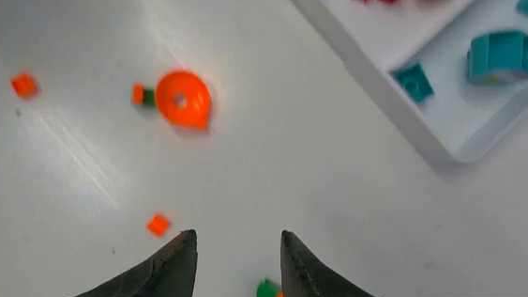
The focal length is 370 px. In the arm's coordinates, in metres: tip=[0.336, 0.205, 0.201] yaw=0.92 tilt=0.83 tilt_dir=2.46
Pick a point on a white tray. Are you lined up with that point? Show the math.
White tray: at (377, 37)
Going straight down, the gripper lands at: (241, 204)
Offset right in the image: about 0.124 m
Offset up in the image: about 0.151 m
Image right, in the arm's axes = (cos(yaw), sin(yaw)) = (cos(0.92), sin(0.92)) = (0.606, 0.796)
Image up, in the arm's axes = (-sin(yaw), cos(yaw)) = (-0.796, 0.606)
Move = offset right * image right + offset up * image up = 0.124 * (0.606, 0.796) + 0.151 * (-0.796, 0.606) = (-0.045, 0.190) m
Target = tip + move = (0.336, 0.205) + (-0.045, 0.190) = (0.291, 0.395) m
Length of the move = sqrt((-0.045)^2 + 0.190^2) = 0.195 m
Lined up (within 0.02 m)? 0.195 >= 0.02, so no
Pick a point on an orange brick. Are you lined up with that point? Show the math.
Orange brick: at (24, 84)
Going straight down, the gripper lands at: (241, 204)
Offset right in the image: about -0.191 m
Offset up in the image: about 0.107 m
Image right, in the arm's axes = (cos(yaw), sin(yaw)) = (cos(0.92), sin(0.92)) = (0.606, 0.796)
Image up, in the arm's axes = (-sin(yaw), cos(yaw)) = (-0.796, 0.606)
Move = offset right * image right + offset up * image up = -0.191 * (0.606, 0.796) + 0.107 * (-0.796, 0.606) = (-0.201, -0.087) m
Target = tip + move = (0.336, 0.205) + (-0.201, -0.087) = (0.135, 0.118) m
Length of the move = sqrt((-0.201)^2 + (-0.087)^2) = 0.219 m
Lined up (within 0.02 m)? 0.219 >= 0.02, so no
